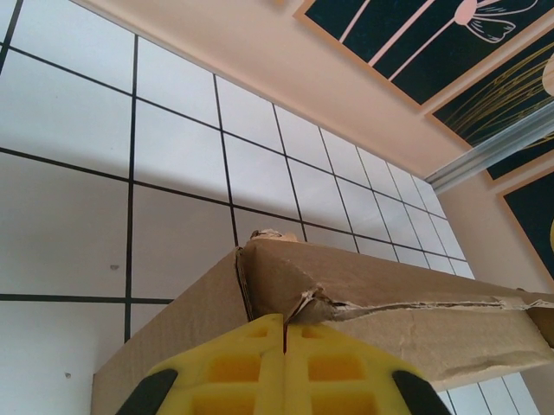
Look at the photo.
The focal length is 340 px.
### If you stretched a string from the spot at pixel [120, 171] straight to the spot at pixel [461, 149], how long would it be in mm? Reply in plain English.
About 756 mm, straight-line.

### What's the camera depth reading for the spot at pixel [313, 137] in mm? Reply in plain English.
Maybe 535 mm.

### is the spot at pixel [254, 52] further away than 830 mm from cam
no

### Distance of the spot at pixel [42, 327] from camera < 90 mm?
no

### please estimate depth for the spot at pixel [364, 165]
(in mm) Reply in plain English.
The depth is 610 mm.

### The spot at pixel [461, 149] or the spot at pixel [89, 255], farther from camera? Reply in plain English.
The spot at pixel [461, 149] is the more distant one.

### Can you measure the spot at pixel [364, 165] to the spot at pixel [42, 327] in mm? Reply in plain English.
Roughly 528 mm.

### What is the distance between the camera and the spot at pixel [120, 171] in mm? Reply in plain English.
280 mm from the camera.

